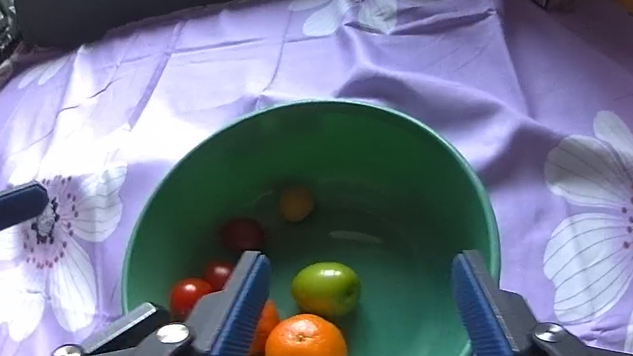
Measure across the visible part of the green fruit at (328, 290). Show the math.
True size ≈ 4.1 cm
Edge pixels: (291, 290), (360, 290)
Size in pixels = 360 − 291 = 69 px
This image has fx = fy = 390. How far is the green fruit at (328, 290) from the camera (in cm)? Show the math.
Depth = focal length × true size ÷ size in pixels = 390 × 4.1 ÷ 69 = 23.2 cm
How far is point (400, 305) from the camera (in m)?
0.228
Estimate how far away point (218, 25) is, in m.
0.485
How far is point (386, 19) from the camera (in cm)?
42.7
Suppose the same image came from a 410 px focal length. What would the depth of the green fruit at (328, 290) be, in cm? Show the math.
Depth = focal length × true size ÷ size in pixels = 410 × 4.1 ÷ 69 = 24.4 cm
